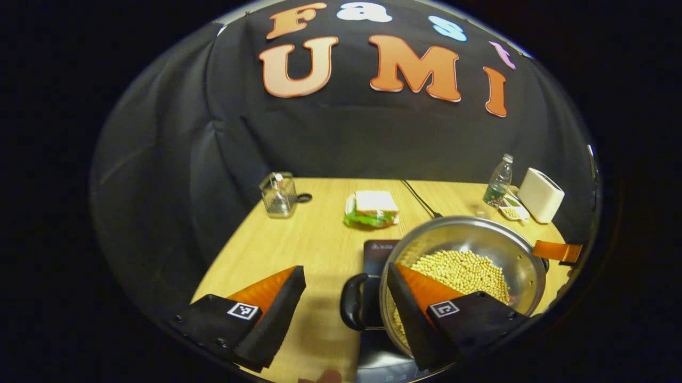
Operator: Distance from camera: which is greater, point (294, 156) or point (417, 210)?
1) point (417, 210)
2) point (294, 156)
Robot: 2)
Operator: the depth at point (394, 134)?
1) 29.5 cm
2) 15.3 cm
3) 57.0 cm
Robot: 3)
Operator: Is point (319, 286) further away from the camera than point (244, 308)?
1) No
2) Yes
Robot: 2)
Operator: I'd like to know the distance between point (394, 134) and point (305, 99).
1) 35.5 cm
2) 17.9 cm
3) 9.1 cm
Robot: 1)
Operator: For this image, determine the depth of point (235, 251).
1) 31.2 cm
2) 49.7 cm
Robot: 1)
